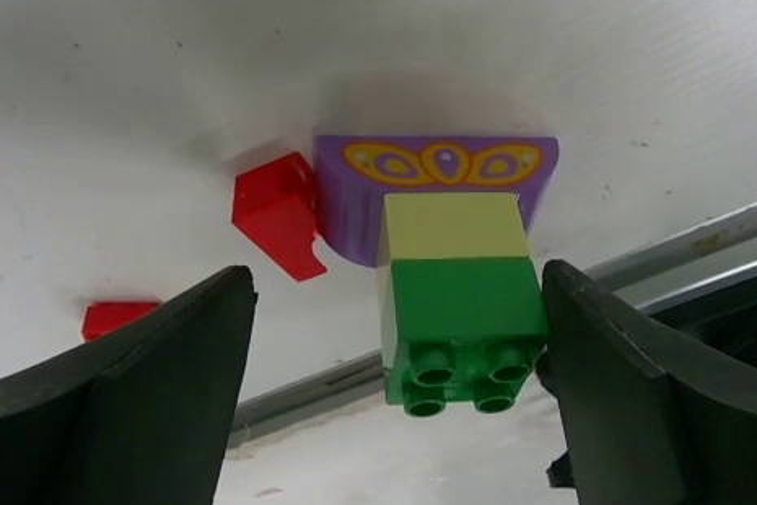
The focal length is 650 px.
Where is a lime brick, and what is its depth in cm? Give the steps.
Position in the image: (428, 227)
Edge pixels: (383, 227), (522, 223)
Apparent size = sqrt((522 - 383)^2 + (227 - 223)^2) = 139 px
Physical size ≈ 3.1 cm
Depth = focal length * physical size / apparent size = 650 * 3.1 / 139 = 14.5 cm
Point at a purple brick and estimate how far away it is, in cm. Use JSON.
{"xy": [360, 170], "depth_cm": 15.4}
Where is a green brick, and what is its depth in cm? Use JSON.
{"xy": [466, 321], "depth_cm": 12.9}
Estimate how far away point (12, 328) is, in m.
0.206
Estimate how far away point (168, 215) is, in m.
0.175
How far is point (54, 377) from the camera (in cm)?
8.3
